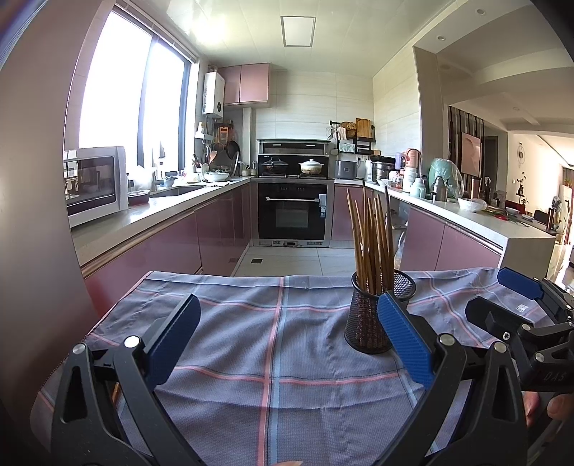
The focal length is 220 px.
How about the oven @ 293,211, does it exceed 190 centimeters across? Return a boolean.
false

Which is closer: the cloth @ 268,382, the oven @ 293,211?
cloth

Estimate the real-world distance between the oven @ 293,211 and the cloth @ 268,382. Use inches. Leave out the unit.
89.7

